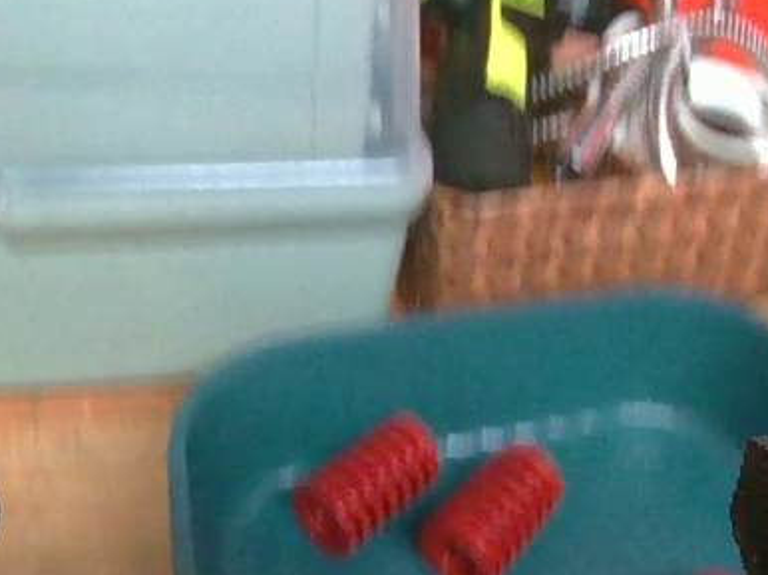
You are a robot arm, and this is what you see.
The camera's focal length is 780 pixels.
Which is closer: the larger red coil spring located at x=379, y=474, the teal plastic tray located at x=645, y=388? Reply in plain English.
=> Between the larger red coil spring located at x=379, y=474 and the teal plastic tray located at x=645, y=388, the one that comes first in depth is the larger red coil spring.
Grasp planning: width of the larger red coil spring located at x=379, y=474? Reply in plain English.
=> The width of the larger red coil spring located at x=379, y=474 is 3 cm.
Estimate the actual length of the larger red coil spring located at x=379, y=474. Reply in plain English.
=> The real-world length of the larger red coil spring located at x=379, y=474 comes to approximately 6 cm.
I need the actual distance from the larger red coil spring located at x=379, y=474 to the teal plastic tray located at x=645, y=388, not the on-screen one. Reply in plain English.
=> A straight line from the larger red coil spring located at x=379, y=474 to the teal plastic tray located at x=645, y=388 would be 13 cm long.
